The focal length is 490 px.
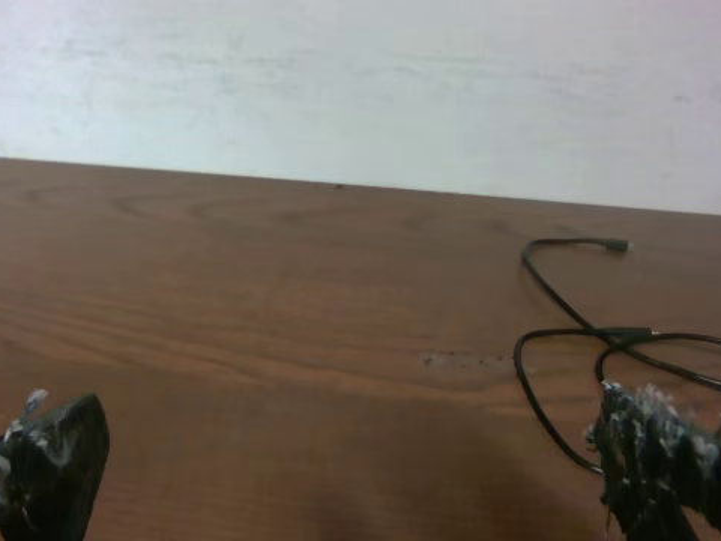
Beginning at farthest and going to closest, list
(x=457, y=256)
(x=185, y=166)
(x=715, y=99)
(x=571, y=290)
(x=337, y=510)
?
(x=185, y=166)
(x=715, y=99)
(x=457, y=256)
(x=571, y=290)
(x=337, y=510)

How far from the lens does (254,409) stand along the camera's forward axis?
0.999 ft

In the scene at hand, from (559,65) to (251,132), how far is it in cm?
35.1

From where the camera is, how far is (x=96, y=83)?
0.574 m

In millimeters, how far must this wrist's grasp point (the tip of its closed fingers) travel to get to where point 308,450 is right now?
201

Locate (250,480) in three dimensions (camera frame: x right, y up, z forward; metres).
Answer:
(-0.060, -0.114, 0.263)

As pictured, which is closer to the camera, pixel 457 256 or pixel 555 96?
pixel 457 256

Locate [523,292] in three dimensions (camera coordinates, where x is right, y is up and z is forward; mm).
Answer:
(141, -19, 430)

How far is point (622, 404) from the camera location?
0.291 ft

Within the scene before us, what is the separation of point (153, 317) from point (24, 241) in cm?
19.9

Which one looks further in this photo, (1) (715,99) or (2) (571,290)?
(1) (715,99)

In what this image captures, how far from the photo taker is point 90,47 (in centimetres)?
55.4

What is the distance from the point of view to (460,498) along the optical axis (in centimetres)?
26.2

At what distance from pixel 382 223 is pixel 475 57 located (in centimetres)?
20.1

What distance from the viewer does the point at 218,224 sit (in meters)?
0.507

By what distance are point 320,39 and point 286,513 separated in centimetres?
46.6

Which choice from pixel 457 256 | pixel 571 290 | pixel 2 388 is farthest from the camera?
pixel 457 256

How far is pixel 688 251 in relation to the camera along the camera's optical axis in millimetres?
506

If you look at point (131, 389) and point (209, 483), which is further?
point (131, 389)

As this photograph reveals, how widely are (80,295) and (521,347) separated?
35.5 centimetres

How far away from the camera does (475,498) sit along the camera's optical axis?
0.861ft

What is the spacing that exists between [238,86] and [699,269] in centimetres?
52.0

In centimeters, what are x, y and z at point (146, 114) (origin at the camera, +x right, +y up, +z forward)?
(-26.4, 19.1, 58.7)

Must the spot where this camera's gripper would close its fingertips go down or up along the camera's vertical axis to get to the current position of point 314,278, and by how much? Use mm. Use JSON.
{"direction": "up", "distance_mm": 27}

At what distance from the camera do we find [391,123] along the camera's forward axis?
563 mm

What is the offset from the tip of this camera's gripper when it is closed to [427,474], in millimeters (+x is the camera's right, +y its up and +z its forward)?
(41, -79, 178)

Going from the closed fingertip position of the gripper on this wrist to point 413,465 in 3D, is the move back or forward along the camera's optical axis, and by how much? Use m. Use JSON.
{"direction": "forward", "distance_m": 0.182}
